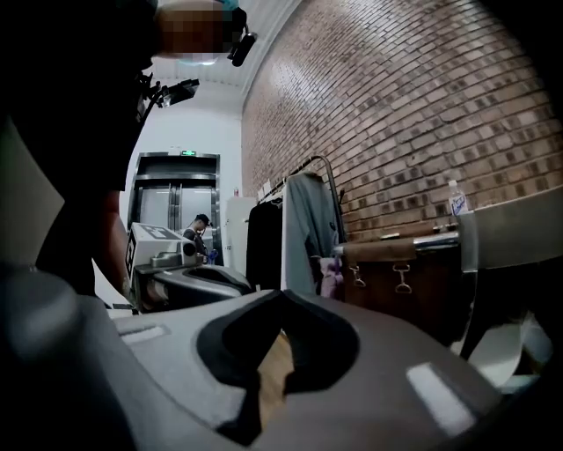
Seen from the camera, of pixel (266, 188) and pixel (170, 180) the further one is pixel (170, 180).
From the camera's viewpoint, the farther of pixel (198, 114) and pixel (341, 288) is pixel (198, 114).
Between pixel (310, 246) and pixel (272, 112), the one that lies farther from the camera is pixel (272, 112).
Pixel (215, 231) is at a depth of 2.6 m.
